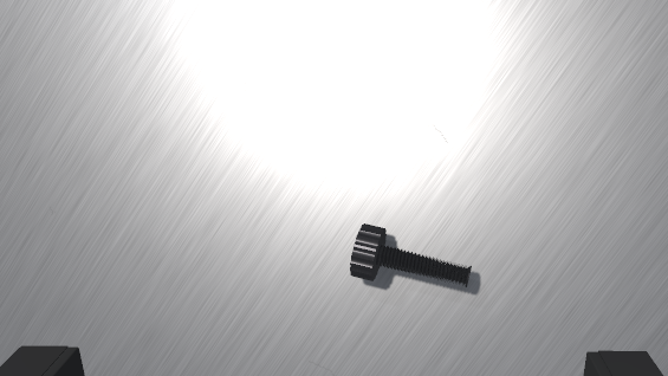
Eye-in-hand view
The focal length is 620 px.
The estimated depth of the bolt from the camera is 26.7 cm.
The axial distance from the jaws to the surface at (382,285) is 16.4 cm.
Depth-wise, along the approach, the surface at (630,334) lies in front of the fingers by 14.3 cm.
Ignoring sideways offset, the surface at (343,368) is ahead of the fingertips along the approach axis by 15.3 cm.
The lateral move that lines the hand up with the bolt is 0.5 cm right.
